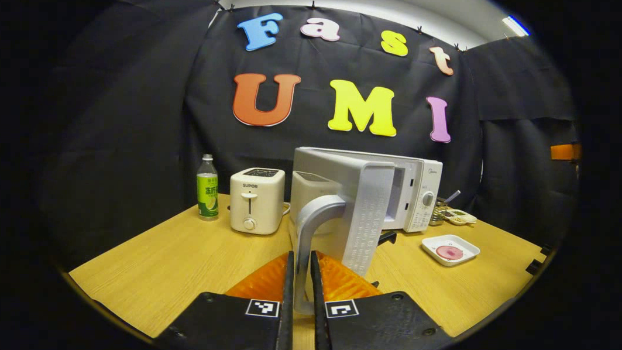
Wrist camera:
Operator: In this image, which is closer: the spot at pixel column 418, row 195 or the spot at pixel column 333, row 85?
Robot: the spot at pixel column 418, row 195
Operator: does the spot at pixel column 425, row 240 exceed 270 mm in distance from the camera
Robot: yes
Operator: Tell me how far into the scene the spot at pixel column 397, row 267 sits, measured from the camera.
Robot: 310 mm
